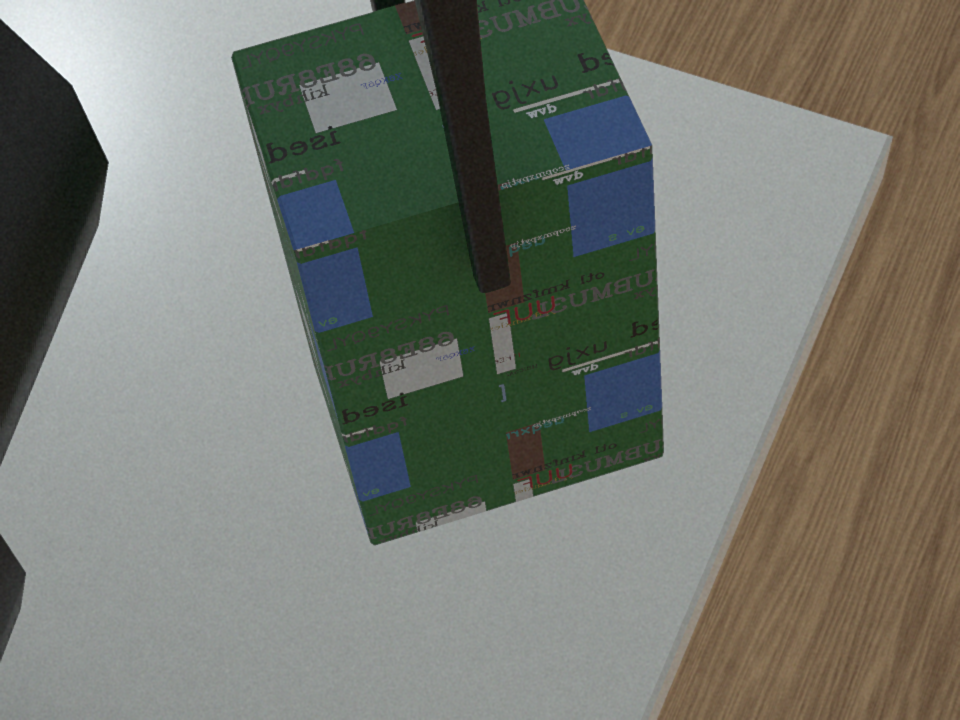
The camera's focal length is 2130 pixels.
camera range to point [635, 291] - 491 mm
camera range to point [19, 237] - 401 mm
camera range to the box near [404, 285] - 464 mm
camera range to point [808, 25] - 2179 mm
